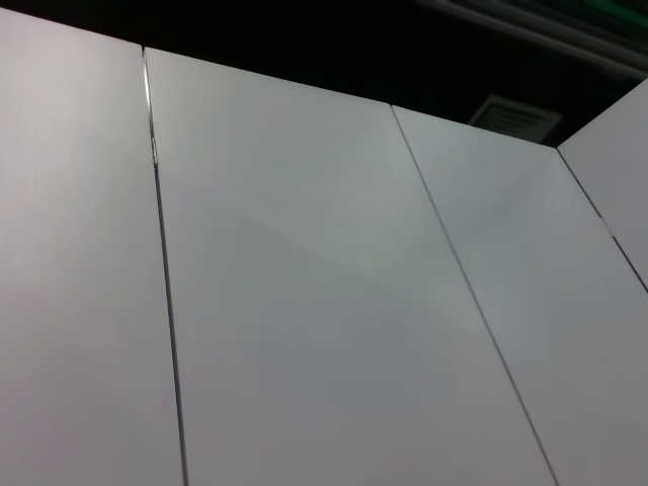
Of the surface at (386, 451) and the surface at (448, 241), which one is farther from the camera?
The surface at (448, 241)
How far away does the surface at (277, 385) sit from the point where this was shot? Spell it out.
Five hundred twenty-one millimetres
From where this photo was taken, how far away is the surface at (291, 423)? Spell it out.
Five hundred three millimetres
The surface at (281, 218) — depth? Spell it out.
Six hundred fifty-one millimetres
Does the gap between the lens and the surface at (503, 378) exceed 300 millimetres? True or false?
True
For the log: distance between the surface at (448, 241) and the surface at (398, 370)? Spell it out.
Two hundred thirty-two millimetres
